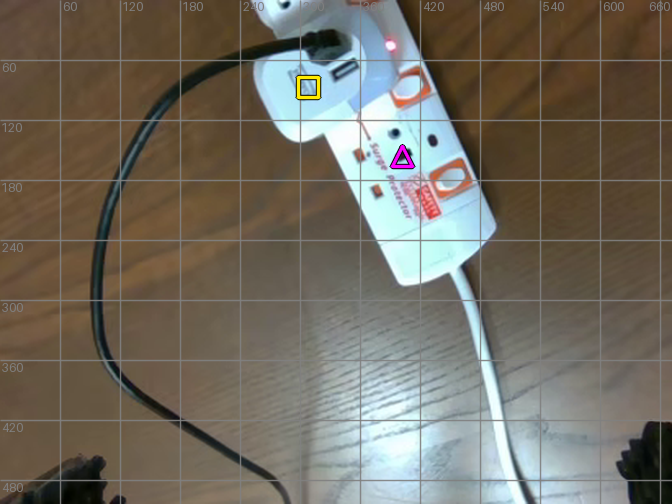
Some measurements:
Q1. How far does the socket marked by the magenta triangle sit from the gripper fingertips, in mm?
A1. The separation between the fingertips and the socket marked by the magenta triangle measures 229mm.

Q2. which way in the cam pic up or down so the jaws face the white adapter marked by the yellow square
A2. Pointing the TCP at the white adapter marked by the yellow square means moving it in the image up.

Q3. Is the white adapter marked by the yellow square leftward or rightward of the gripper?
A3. The side of the gripper that the white adapter marked by the yellow square is on is the left.

